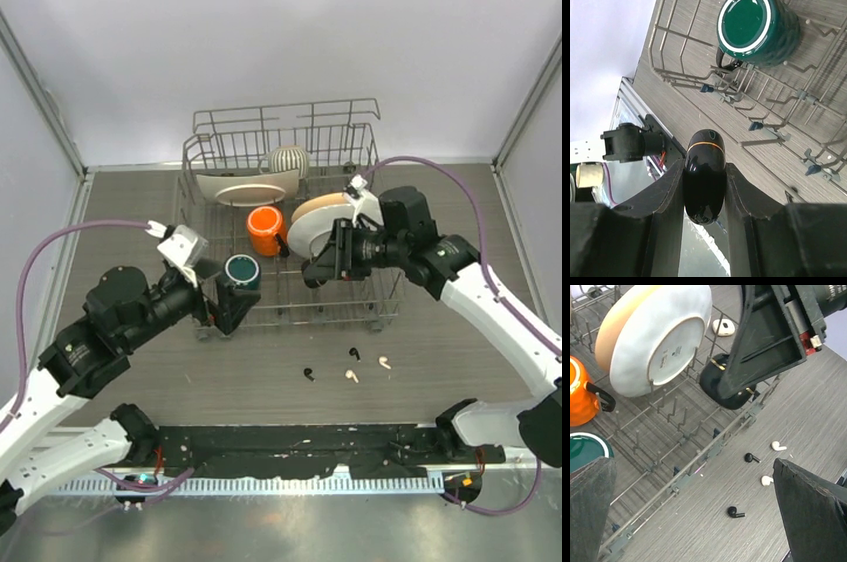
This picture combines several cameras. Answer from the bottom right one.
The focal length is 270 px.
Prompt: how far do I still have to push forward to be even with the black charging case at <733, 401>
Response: approx. 104 mm

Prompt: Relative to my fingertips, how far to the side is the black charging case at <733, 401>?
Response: right: 35 mm

